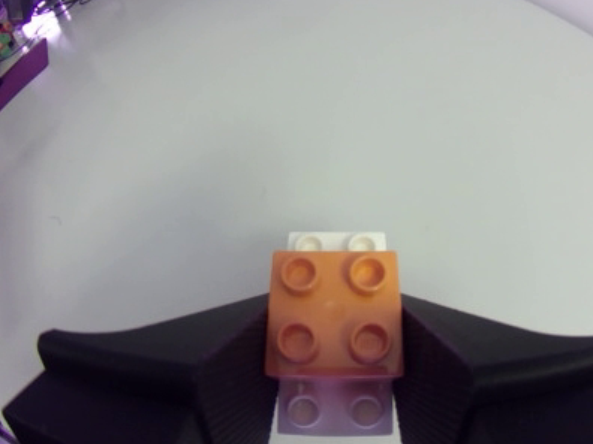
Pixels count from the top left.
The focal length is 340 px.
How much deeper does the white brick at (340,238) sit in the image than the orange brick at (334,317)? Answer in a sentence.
It's 26 mm deeper.
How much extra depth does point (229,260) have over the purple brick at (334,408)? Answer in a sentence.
Point (229,260) is 98 mm farther back.
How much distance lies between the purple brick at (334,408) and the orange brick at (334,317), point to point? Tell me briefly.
Around 31 mm, point to point.
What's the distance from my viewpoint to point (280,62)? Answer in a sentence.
The camera is 270 mm from point (280,62).
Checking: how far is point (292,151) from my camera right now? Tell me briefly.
216 mm.
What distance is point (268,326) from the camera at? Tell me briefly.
Depth: 84 mm.
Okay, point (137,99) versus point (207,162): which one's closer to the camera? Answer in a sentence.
Pretty sure it's point (207,162).
